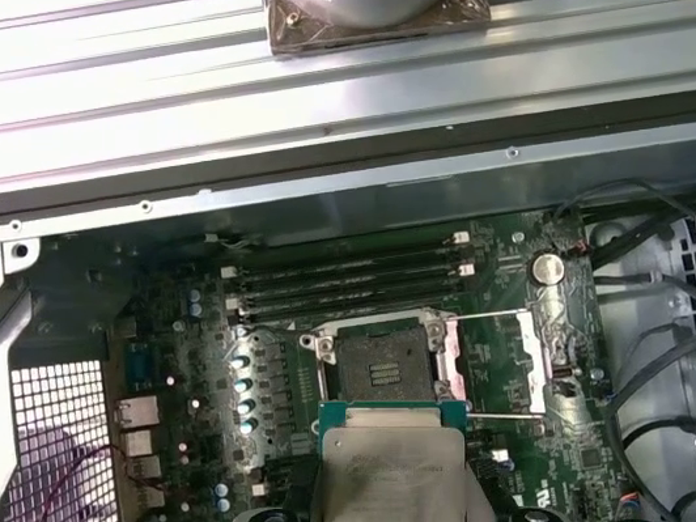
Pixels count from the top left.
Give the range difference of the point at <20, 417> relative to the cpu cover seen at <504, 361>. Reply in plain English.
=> My estimate is -9.7 cm.
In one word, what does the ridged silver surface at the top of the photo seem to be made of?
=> Metal
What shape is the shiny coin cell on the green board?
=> Round and flat
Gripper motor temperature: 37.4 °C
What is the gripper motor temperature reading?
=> The gripper motor temperature is 37.4 °C.
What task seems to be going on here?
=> Installing or removing a CPU
